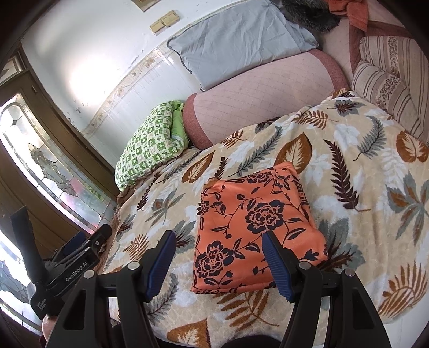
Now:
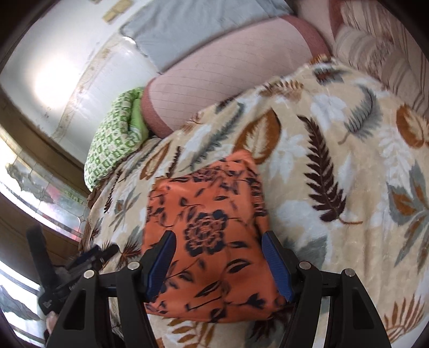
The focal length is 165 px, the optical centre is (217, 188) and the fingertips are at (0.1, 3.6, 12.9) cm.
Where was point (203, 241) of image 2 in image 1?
[264, 222]
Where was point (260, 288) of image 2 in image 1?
[314, 245]
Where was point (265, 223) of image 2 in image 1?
[309, 209]
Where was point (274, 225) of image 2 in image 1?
[313, 212]
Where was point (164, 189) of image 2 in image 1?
[218, 188]
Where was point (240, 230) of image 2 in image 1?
[294, 211]
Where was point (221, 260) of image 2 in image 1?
[282, 232]
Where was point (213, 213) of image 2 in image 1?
[270, 203]
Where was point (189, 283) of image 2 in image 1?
[255, 252]
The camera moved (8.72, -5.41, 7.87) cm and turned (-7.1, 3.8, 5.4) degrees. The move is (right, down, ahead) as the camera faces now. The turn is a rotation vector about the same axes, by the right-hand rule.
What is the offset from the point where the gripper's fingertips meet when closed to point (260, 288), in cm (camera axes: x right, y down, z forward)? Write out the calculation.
Match in image 1: (314, 245)
Lens distortion: large, but it mostly cancels out here
Without the rotation = (314, 245) rotated by (7.1, -3.8, -5.4) degrees = (301, 213)
Shift in y = 213 − 288 = -75 px
Pixels from centre = 213 − 188 = 25 px
Depth = (focal length × move down − pixels from centre × move ahead) / shift = (165 × (-5.41) − 25 × 7.87) / (-75) = (-892.65 − 196.75) / (-75) = -1089.4 / (-75) = 14.5 cm
Right of the camera ≈ 4.5 cm
Down from the camera ≈ 10.4 cm
From the fingertips = (right, down, depth) − fingertips = (4.5, 10.4, 14.5) − (0.1, 3.6, 12.9) = (4.4, 6.8, 1.6) cm
Between the fingers? no
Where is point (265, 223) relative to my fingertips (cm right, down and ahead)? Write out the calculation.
Match in image 1: (309, 209)
Lens distortion: large, but it mostly cancels out here
Without the rotation = (309, 209) rotated by (7.1, -3.8, -5.4) degrees = (295, 180)
Shift in y = 180 − 223 = -43 px
Pixels from centre = 180 − 188 = -8 px
Depth = (focal length × move down − pixels from centre × move ahead) / shift = (165 × (-5.41) − (-8) × 7.87) / (-43) = (-892.65 − (-62.96)) / (-43) = -829.69 / (-43) = 19.3 cm
Right of the camera ≈ 5.9 cm
Down from the camera ≈ 4.4 cm
From the fingertips = (right, down, depth) − fingertips = (5.9, 4.4, 19.3) − (0.1, 3.6, 12.9) = (5.8, 0.8, 6.4) cm
Between the fingers? no
